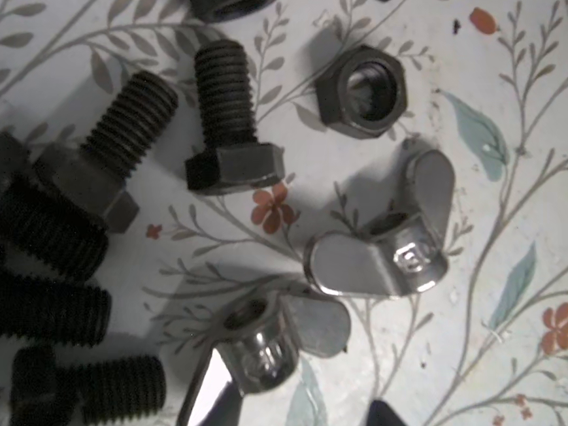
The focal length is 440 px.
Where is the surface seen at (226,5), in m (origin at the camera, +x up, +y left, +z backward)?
(0.047, 0.014, -0.103)

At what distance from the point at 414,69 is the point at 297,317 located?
0.248 feet

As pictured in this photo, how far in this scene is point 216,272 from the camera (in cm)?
12.0

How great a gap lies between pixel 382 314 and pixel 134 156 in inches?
3.35

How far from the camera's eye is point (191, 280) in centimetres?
11.7

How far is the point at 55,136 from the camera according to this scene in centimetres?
10.1

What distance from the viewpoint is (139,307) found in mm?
113

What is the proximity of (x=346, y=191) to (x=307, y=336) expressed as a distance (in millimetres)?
40

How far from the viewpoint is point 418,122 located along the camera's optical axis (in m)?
0.137

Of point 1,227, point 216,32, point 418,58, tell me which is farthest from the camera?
point 418,58

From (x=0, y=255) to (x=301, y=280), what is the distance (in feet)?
0.254

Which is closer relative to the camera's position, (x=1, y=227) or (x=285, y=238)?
(x=1, y=227)

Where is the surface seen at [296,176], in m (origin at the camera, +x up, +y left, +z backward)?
(0.010, -0.003, -0.125)

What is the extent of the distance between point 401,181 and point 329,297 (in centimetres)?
3.9

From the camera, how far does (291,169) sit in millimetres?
124

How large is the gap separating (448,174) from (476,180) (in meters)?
0.012

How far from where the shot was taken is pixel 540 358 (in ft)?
0.527

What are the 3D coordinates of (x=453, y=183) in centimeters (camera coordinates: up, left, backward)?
(0.9, -5.0, -14.2)

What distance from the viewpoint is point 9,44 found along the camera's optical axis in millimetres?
96

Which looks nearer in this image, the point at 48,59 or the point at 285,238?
the point at 48,59

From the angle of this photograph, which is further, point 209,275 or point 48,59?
point 209,275

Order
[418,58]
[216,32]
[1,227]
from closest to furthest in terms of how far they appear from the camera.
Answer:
1. [1,227]
2. [216,32]
3. [418,58]

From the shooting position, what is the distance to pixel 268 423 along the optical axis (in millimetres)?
129
